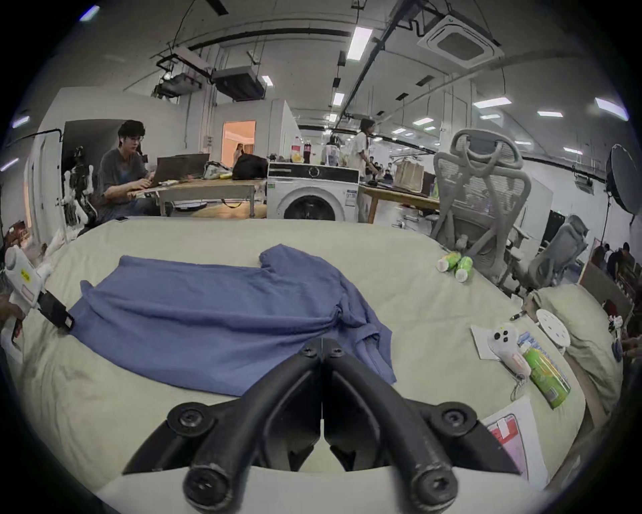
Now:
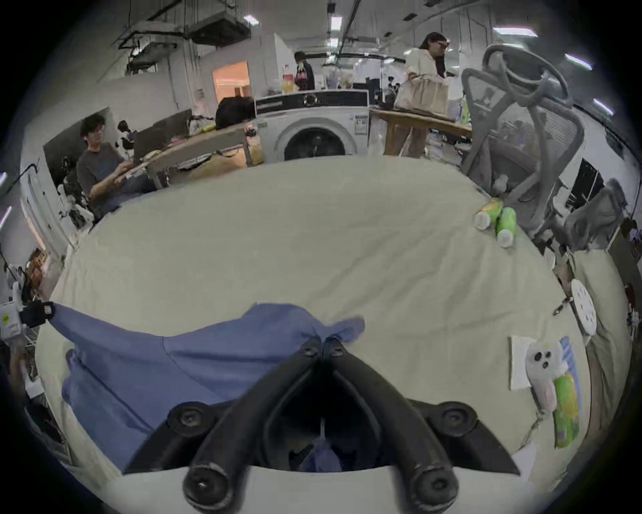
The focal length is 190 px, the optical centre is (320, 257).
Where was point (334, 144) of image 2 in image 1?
[324, 212]
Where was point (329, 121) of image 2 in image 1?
[325, 192]
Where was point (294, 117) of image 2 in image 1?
[298, 184]
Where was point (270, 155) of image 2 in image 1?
[272, 213]
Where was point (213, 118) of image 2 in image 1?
[229, 169]
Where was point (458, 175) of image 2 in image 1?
[428, 239]
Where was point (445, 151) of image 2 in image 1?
[420, 225]
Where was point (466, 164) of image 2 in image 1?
[435, 230]
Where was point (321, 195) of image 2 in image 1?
[322, 245]
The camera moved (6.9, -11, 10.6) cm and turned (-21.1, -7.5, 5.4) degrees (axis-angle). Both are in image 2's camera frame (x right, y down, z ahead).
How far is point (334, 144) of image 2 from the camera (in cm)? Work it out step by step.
In image 1: (324, 212)
Lens distortion: too large to triangulate
Depth ~ 93.6 cm
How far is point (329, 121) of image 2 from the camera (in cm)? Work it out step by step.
In image 1: (325, 192)
Lens distortion: too large to triangulate
Depth ~ 81.7 cm
